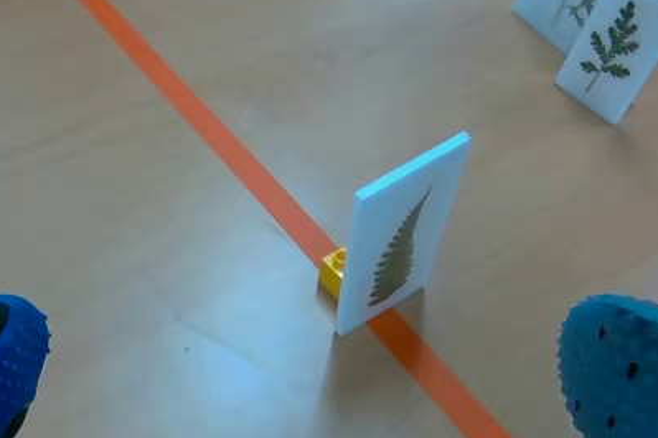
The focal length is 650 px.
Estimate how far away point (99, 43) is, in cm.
48.5
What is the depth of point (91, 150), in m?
0.421
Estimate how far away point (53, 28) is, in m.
0.493
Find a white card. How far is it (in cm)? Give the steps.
Pixel: (637, 17)
Edges: (586, 24), (655, 64)
Span in the image = sqrt((655 - 586)^2 + (64 - 24)^2) = 80 px
Physical span: about 5.4 cm
Distance from the camera = focal length * physical span / span in the image = 650 * 5.4 / 80 = 43.9 cm
